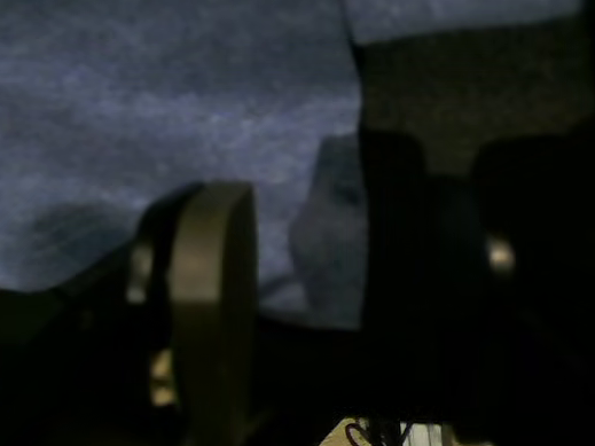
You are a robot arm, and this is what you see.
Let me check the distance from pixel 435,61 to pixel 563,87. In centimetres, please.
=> 2.8 centimetres
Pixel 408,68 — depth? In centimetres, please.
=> 13.2 centimetres
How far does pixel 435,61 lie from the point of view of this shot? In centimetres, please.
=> 13.3 centimetres
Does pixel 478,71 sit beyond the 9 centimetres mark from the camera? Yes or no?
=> Yes
